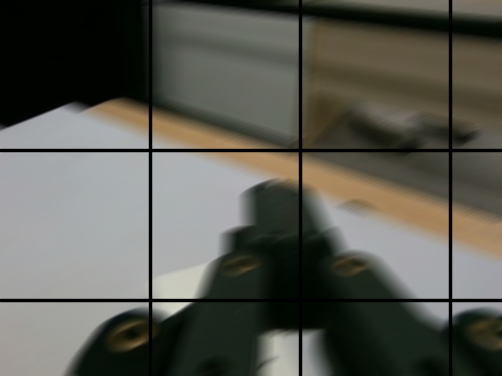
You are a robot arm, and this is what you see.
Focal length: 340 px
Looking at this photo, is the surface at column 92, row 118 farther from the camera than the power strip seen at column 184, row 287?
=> yep
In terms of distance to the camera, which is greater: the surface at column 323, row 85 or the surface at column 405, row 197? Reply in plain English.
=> Between the surface at column 323, row 85 and the surface at column 405, row 197, the one lying at greater depth is the surface at column 323, row 85.
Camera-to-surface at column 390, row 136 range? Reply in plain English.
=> By my estimate, the surface at column 390, row 136 is 1.849 metres from the camera.
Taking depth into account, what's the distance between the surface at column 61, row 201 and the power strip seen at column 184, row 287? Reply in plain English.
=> A string stretched from the surface at column 61, row 201 to the power strip seen at column 184, row 287 would measure 0.224 metres.
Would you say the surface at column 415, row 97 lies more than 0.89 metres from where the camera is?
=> yep
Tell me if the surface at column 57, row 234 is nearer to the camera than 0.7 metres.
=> yep
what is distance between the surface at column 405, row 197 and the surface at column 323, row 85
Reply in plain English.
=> The distance separating the surface at column 405, row 197 and the surface at column 323, row 85 is roughly 1.135 metres.
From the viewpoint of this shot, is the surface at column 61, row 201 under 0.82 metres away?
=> yep
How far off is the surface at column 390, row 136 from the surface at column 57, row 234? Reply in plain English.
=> The segment joining the surface at column 57, row 234 and the surface at column 390, row 136 has a length of 1.799 metres.
